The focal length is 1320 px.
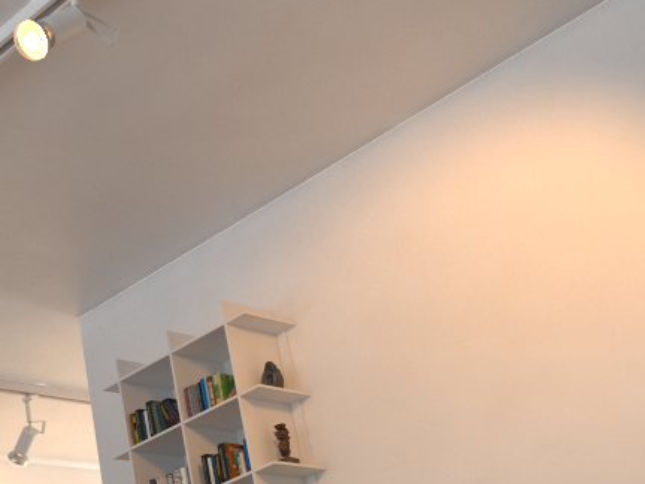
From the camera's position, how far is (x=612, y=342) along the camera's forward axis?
328 cm

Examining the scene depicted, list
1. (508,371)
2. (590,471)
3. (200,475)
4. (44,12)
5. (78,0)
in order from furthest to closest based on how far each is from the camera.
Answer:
(200,475)
(508,371)
(590,471)
(44,12)
(78,0)

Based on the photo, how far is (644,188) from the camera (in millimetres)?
3320

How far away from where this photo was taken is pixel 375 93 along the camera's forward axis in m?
3.68

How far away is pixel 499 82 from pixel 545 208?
40cm

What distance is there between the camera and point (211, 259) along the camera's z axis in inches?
168

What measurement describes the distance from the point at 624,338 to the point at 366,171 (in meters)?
1.00

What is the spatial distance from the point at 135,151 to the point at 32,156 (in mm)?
287

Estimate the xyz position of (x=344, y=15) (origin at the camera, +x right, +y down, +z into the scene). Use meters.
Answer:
(0.05, -0.56, 3.31)

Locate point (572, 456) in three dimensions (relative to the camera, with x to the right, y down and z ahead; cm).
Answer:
(62, 53, 329)

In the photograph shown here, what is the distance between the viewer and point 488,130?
3.66m

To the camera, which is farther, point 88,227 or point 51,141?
point 88,227

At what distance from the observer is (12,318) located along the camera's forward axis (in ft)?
14.9

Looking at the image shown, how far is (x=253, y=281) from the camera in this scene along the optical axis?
13.5 ft

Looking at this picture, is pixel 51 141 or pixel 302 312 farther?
pixel 302 312

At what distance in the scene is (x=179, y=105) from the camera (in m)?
3.52

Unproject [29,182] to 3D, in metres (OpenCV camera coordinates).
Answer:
(-0.83, -0.17, 3.72)

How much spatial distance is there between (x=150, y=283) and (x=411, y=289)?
43.3 inches

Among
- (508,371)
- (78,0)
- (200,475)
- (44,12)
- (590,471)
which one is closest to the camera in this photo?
(78,0)

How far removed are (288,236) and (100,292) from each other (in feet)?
2.63

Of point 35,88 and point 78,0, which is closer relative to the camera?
point 78,0

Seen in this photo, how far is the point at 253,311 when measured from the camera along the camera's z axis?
13.0ft

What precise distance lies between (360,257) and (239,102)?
611 millimetres
